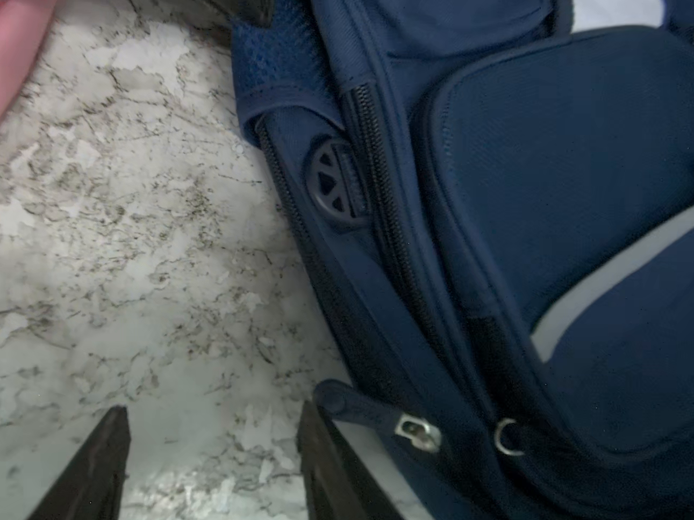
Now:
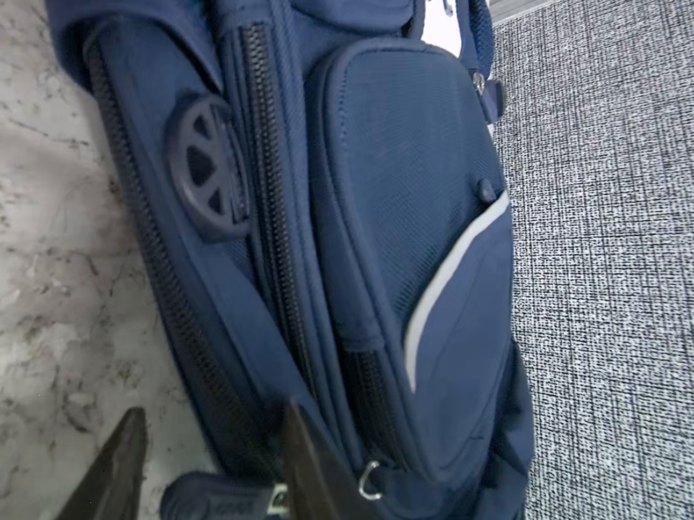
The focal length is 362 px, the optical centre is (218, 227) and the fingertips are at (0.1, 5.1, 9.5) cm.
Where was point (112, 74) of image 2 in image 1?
[272, 139]
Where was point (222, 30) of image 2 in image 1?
[340, 94]
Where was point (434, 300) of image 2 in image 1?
[608, 286]
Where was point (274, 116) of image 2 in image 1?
[381, 143]
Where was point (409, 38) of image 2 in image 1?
[551, 34]
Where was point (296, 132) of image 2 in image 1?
[402, 150]
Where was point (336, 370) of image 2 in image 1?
[456, 330]
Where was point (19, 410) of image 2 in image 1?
[232, 340]
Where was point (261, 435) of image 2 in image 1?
[390, 372]
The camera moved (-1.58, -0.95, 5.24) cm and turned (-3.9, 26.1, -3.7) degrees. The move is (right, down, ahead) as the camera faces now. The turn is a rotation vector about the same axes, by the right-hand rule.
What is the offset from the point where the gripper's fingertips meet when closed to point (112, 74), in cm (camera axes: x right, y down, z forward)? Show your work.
In image 1: (272, 139)
Lens distortion: small
With the camera's turn undone = (272, 139) rotated by (3.9, -26.1, 3.7) degrees = (109, 107)
Parallax in y = 107 - 74 = 33 px
Pixels from centre = 107 - 227 = -120 px
Depth = (focal length * move down - pixels from centre * move ahead) / parallax = (362 * (-0.95) - (-120) * 5.24) / 33 = (-343.9 - (-628.8)) / 33 = 284.9 / 33 = 8.6 cm
Right of the camera: about -2.5 cm
Down from the camera: about -3.4 cm
Offset = (right, down, depth) - fingertips = (-2.5, -3.4, 8.6) - (0.1, 5.1, 9.5) = (-2.6, -8.5, -0.9) cm
If I closed now, would that point be between the fingertips? no
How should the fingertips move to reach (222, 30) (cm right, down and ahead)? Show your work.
In image 1: (340, 94)
Lens distortion: small
With the camera's turn undone = (340, 94) rotated by (3.9, -26.1, 3.7) degrees = (180, 75)
Parallax in y = 75 - 30 = 45 px
Pixels from centre = 75 - 227 = -152 px
Depth = (focal length * move down - pixels from centre * move ahead) / parallax = (362 * (-0.95) - (-152) * 5.24) / 45 = (-343.9 - (-796.48)) / 45 = 452.58 / 45 = 10.1 cm
Right of the camera: about 0.1 cm
Down from the camera: about -5.2 cm
Offset = (right, down, depth) - fingertips = (0.1, -5.2, 10.1) - (0.1, 5.1, 9.5) = (0.0, -10.3, 0.6) cm
If I closed now, would that point be between the fingertips? no
